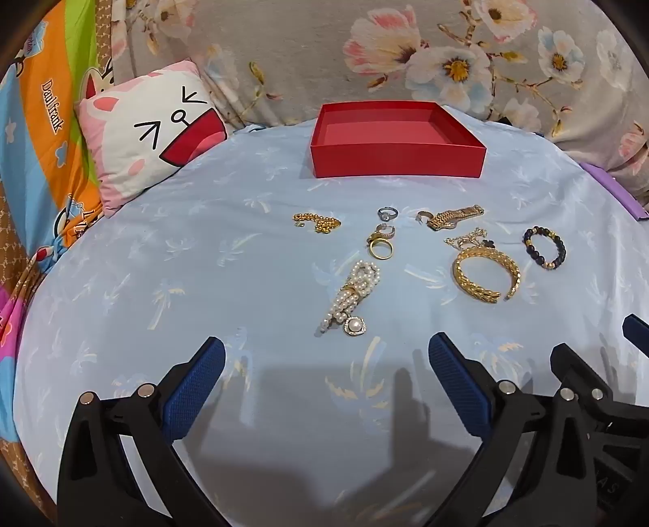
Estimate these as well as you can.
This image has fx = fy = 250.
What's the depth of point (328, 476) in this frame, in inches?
Depth: 3.6 in.
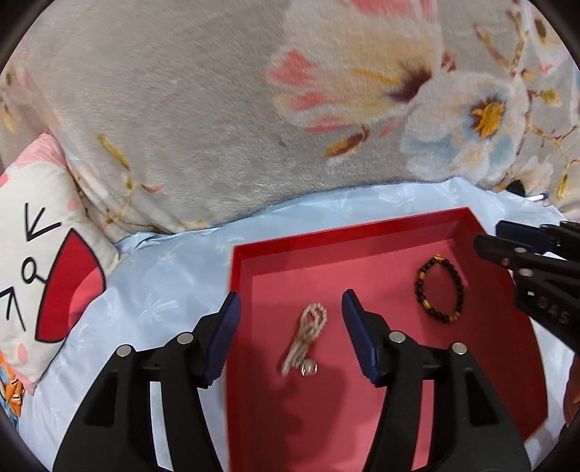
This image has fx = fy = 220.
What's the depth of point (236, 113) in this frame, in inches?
Depth: 7.8 in.
